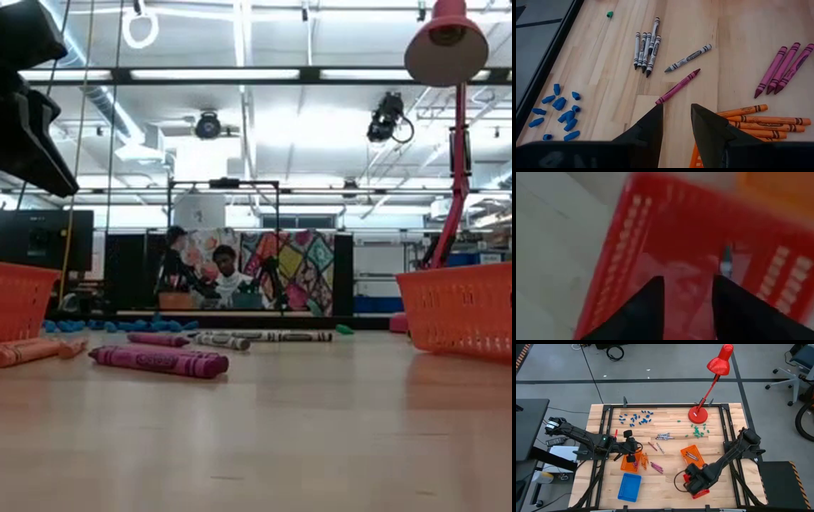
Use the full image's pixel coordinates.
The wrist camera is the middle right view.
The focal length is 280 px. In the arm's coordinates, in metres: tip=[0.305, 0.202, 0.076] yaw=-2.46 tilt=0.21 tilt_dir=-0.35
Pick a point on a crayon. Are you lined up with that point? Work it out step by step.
Crayon: pixel (726, 260)
Where the gripper would land: (692, 242)
Gap right in the picture ≈ 0.023 m
Gap up in the picture ≈ -0.010 m
Picture right, in the arm's axes = (cos(yaw), sin(yaw)) = (cos(-2.46), sin(-2.46)) = (-0.777, -0.630)
Picture up, in the arm's axes = (-sin(yaw), cos(yaw)) = (0.630, -0.777)
Move = gap right × picture right + gap up × picture up = 0.023 × (-0.777, -0.630) + (-0.010) × (0.630, -0.777) = (-0.024, -0.007) m
Target = tip + move = (0.305, 0.202) + (-0.024, -0.007) = (0.281, 0.195) m
Distance to move = √((-0.024)² + (-0.007)²) = 0.025 m
Lined up (within 0.02 m)? 0.025 ≥ 0.02, so no
